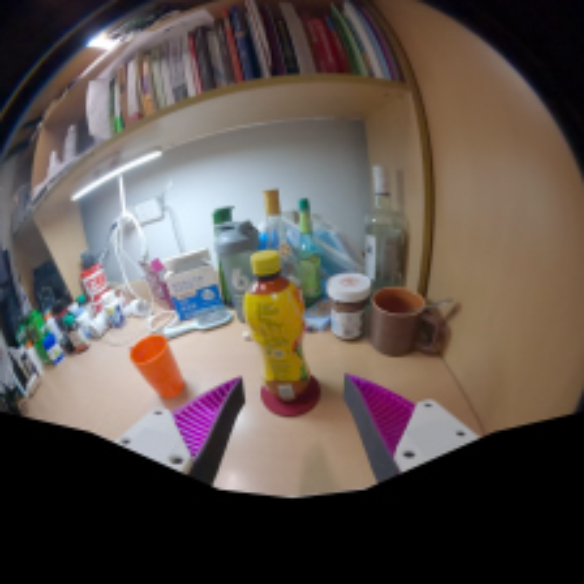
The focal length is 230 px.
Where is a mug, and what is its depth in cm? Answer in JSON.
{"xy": [400, 324], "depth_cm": 33.6}
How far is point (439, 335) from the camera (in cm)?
34.8
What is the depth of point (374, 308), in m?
0.366
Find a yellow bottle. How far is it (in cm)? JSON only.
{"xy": [272, 306], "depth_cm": 21.5}
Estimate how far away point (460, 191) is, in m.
0.235
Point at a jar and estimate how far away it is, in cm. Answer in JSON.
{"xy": [350, 293], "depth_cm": 37.9}
